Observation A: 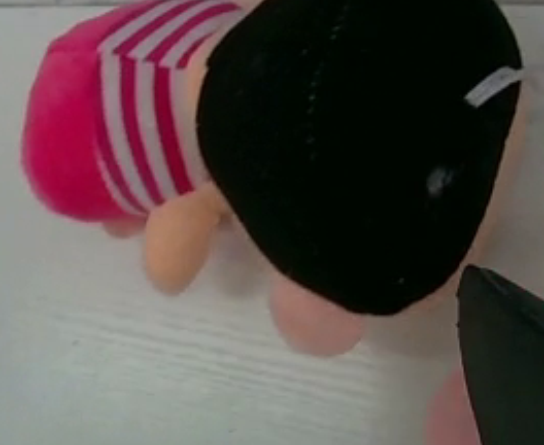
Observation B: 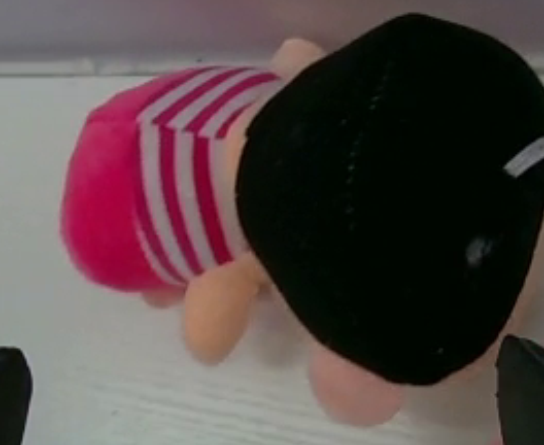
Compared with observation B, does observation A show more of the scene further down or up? Down
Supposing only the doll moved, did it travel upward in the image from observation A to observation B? No
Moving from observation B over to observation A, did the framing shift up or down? Down
